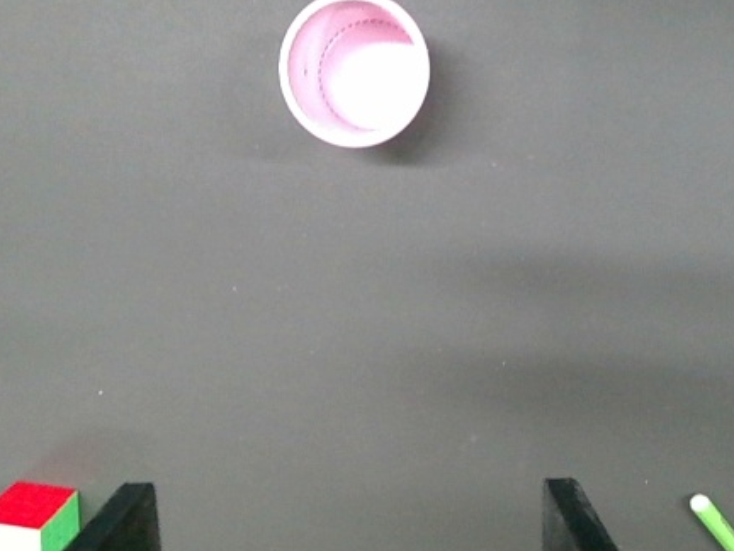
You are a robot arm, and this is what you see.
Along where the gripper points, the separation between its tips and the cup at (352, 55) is 333 millimeters.
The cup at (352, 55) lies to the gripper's left.
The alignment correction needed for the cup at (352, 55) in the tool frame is 21 millimeters left and 193 millimeters up.
